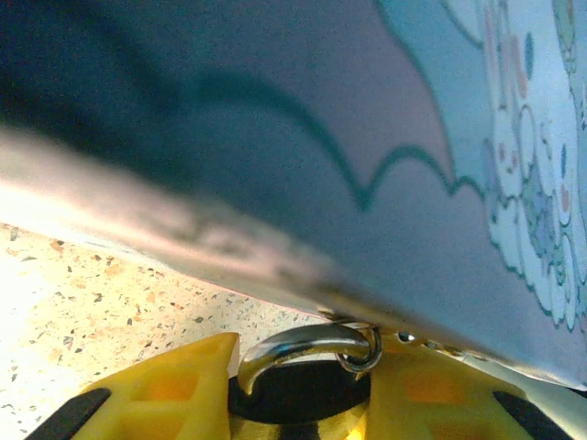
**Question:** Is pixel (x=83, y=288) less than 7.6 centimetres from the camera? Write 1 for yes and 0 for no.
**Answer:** 0

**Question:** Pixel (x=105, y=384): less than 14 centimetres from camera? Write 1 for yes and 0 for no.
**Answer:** 1

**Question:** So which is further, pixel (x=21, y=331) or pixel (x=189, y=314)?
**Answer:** pixel (x=189, y=314)

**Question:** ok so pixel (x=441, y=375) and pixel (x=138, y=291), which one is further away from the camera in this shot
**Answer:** pixel (x=138, y=291)

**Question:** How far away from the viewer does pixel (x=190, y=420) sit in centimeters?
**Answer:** 5.5

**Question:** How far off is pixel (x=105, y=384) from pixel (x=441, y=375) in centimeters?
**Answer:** 6.3

